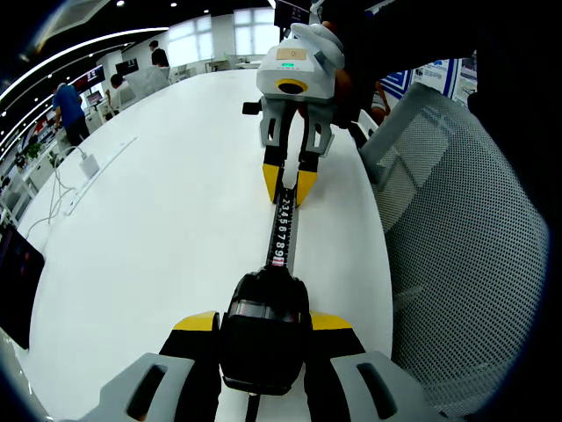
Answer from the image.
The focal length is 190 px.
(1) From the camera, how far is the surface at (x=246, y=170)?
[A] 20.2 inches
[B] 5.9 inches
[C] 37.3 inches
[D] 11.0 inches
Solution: [D]
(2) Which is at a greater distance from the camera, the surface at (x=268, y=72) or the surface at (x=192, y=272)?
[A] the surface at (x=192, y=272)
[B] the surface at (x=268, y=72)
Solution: [A]
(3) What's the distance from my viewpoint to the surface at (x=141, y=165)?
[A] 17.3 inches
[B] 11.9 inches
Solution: [B]
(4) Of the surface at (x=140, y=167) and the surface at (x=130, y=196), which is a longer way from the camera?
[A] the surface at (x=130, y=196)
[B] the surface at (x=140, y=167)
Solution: [B]
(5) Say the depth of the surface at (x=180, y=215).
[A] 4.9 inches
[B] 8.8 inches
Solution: [B]
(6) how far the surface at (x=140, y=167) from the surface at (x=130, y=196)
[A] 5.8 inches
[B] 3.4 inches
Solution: [B]
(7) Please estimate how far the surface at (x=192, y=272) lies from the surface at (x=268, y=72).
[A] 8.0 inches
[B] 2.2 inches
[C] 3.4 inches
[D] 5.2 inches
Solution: [A]
